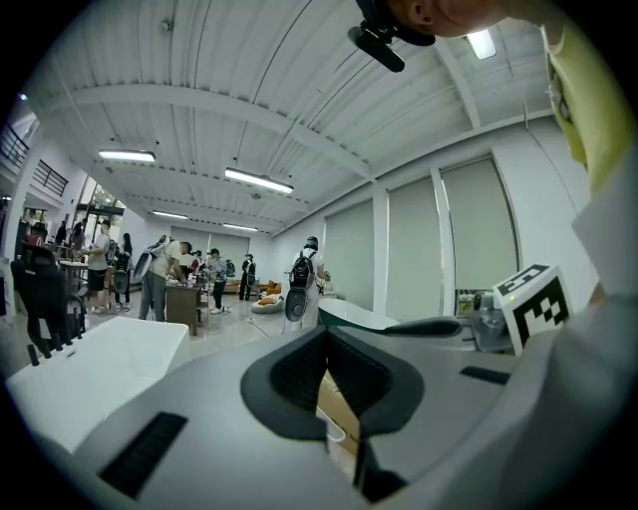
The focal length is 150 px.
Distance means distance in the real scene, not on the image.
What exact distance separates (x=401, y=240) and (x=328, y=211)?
1975 millimetres

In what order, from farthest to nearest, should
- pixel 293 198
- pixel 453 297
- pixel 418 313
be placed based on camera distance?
pixel 293 198
pixel 418 313
pixel 453 297

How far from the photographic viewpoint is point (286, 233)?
519.8cm

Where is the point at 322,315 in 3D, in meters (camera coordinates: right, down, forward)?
(0.004, 0.887, 2.075)

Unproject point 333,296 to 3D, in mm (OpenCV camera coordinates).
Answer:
(217, 826, 2843)

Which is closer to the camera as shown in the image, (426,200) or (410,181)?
(426,200)

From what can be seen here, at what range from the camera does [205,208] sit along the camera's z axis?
3789 millimetres

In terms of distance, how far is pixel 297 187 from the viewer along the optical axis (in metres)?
3.102

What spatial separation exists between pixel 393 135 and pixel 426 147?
47.3 cm

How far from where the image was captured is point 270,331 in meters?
2.464

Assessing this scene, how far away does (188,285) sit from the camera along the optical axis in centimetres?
187.0

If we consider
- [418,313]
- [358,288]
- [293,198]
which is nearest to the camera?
[418,313]

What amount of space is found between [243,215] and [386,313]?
4.723m

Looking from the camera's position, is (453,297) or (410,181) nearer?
(453,297)

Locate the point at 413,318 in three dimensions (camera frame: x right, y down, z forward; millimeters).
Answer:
(1263, 899, 1816)

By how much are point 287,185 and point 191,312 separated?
259.0cm

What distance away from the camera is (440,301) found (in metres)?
1.571

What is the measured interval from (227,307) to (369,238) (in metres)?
3.864

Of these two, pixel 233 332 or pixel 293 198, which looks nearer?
pixel 233 332

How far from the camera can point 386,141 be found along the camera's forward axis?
1.739 m

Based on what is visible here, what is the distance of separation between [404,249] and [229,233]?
4961 millimetres

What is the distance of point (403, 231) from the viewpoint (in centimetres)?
211.2

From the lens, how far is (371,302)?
7.999 feet
